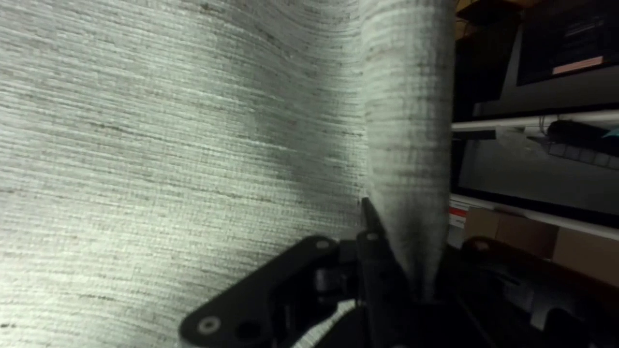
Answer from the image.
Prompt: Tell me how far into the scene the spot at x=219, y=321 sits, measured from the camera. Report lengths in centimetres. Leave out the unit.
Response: 8.7

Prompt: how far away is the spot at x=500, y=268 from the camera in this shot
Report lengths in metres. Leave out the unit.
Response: 0.111

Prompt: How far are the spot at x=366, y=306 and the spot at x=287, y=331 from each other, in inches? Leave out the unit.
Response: 1.2

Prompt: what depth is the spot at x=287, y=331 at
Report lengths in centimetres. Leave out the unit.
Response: 10.4

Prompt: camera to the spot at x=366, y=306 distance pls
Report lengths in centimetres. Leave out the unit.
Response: 8.7

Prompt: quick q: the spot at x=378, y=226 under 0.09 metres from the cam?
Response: no

